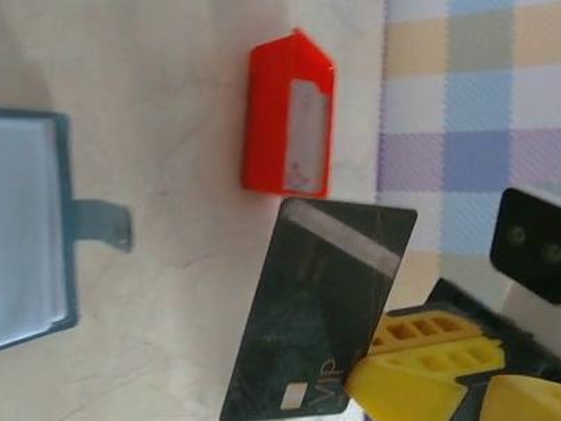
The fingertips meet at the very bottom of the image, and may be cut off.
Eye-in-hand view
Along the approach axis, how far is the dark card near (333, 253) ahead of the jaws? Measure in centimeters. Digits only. 8.2
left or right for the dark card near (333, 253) right
